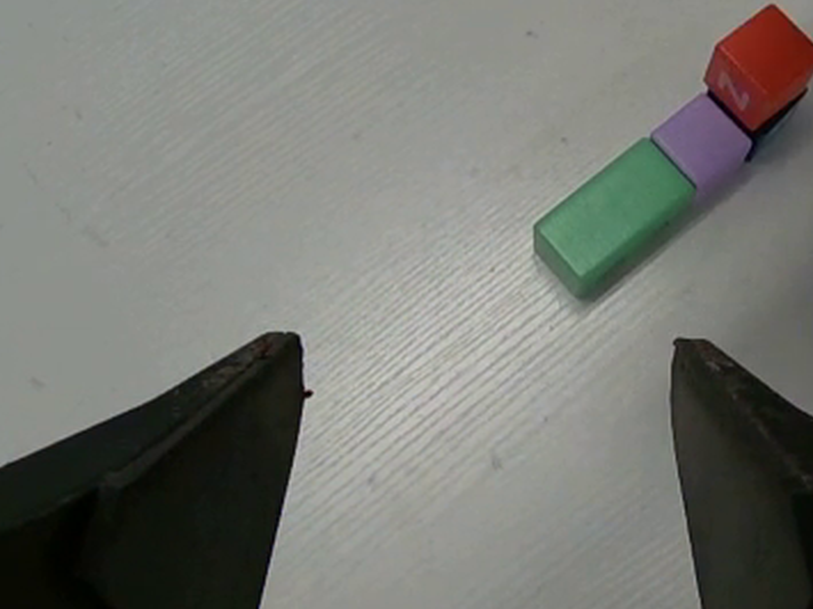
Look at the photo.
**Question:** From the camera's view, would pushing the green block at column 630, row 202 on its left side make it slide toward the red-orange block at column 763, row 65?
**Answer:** yes

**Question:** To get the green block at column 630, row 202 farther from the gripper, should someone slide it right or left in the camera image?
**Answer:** right

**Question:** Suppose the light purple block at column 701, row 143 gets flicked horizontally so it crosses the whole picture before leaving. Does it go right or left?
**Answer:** left

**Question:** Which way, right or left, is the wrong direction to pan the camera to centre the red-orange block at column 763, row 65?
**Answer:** left

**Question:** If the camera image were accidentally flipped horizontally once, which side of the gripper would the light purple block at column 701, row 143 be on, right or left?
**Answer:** left

